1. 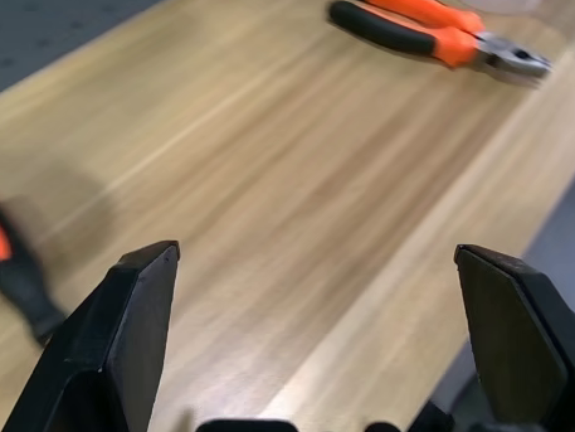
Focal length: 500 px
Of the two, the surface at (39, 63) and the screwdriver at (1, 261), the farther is the surface at (39, 63).
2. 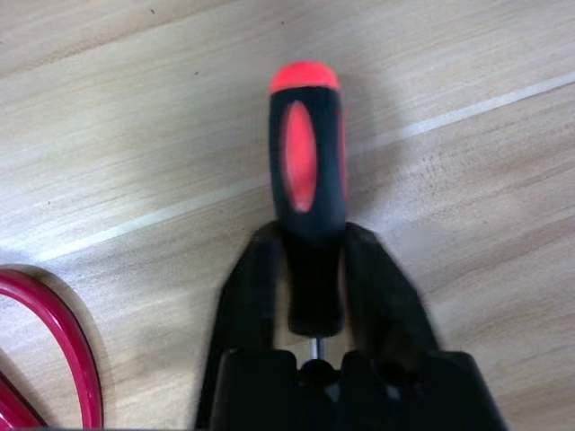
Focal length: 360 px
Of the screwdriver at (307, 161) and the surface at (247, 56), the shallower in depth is the screwdriver at (307, 161).
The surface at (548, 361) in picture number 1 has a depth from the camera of 8.2 cm.
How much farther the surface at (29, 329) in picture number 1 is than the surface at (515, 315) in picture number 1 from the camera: 11.0 cm.
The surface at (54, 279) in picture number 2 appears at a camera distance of 12.3 cm.
